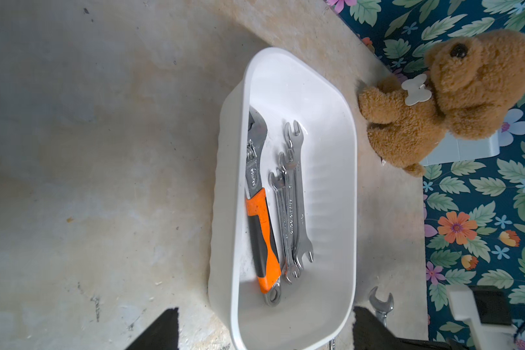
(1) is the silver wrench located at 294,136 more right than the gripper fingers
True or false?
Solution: True
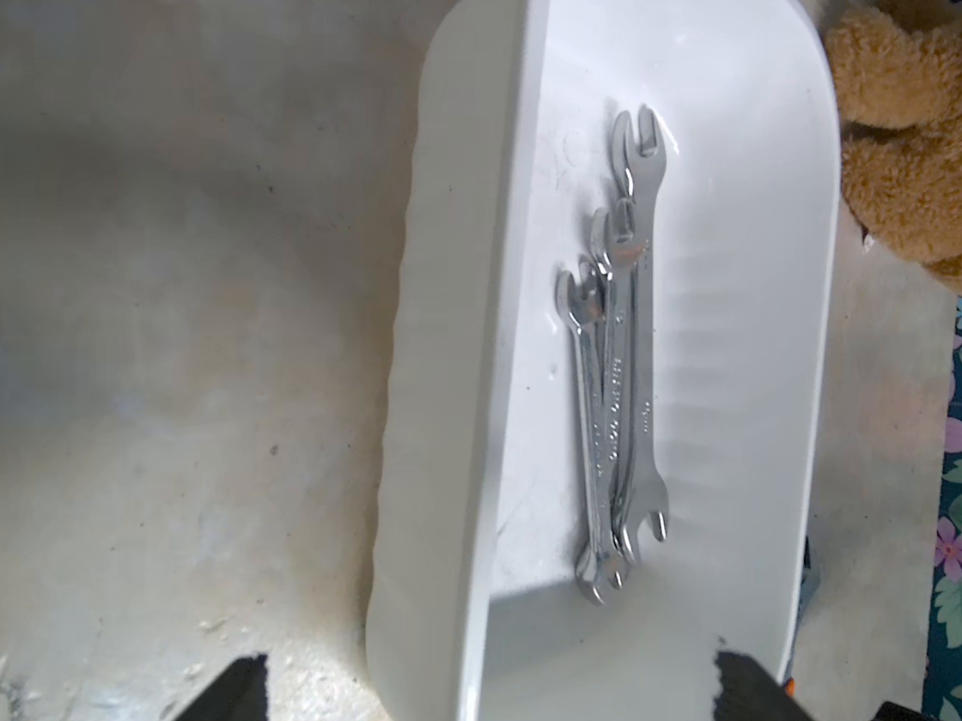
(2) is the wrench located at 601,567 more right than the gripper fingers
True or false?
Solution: True
